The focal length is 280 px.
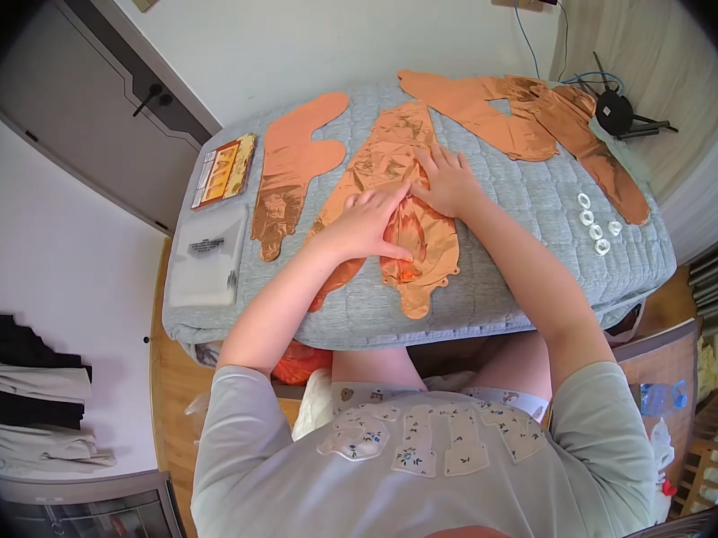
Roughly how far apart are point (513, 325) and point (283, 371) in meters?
0.606

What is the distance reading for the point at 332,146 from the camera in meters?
0.539

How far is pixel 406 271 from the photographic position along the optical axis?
419 millimetres

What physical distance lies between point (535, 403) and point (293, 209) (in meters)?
0.651

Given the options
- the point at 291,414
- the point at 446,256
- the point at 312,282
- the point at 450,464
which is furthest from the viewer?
the point at 291,414

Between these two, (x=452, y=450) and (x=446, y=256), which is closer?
(x=452, y=450)

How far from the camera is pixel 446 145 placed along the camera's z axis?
47.7 centimetres

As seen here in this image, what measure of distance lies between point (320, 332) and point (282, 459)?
24.9 centimetres

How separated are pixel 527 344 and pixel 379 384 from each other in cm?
39.3

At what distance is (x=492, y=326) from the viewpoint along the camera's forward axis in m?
0.553

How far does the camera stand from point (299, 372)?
0.726 metres

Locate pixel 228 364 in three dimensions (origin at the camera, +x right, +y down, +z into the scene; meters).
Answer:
(-0.189, 0.135, 0.347)

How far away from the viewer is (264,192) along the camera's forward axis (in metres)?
0.543

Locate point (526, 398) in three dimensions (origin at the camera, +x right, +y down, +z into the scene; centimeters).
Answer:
(36.3, 27.6, 46.5)

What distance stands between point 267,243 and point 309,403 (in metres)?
0.438

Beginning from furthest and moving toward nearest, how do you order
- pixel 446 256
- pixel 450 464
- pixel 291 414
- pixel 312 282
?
pixel 291 414
pixel 446 256
pixel 312 282
pixel 450 464

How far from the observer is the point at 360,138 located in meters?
0.529

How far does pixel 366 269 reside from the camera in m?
0.438

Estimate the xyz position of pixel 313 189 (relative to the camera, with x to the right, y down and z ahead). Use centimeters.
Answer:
(-8.7, -15.4, 51.4)

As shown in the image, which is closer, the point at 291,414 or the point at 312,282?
the point at 312,282

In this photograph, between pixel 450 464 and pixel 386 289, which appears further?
pixel 386 289

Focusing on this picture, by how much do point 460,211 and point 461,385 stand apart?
428 millimetres

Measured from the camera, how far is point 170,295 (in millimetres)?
522
